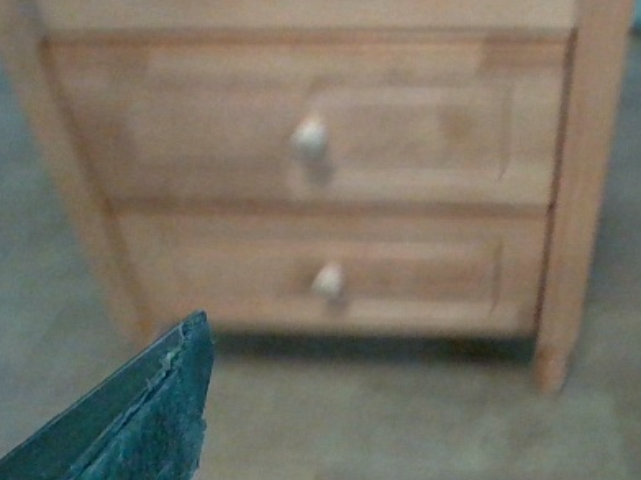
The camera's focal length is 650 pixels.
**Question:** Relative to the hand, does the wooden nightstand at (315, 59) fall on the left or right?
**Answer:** left

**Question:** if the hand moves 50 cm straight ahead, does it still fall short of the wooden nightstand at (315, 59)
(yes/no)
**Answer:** No

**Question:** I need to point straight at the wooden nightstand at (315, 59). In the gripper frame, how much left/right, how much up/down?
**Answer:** 8.0 cm left; 9.0 cm down

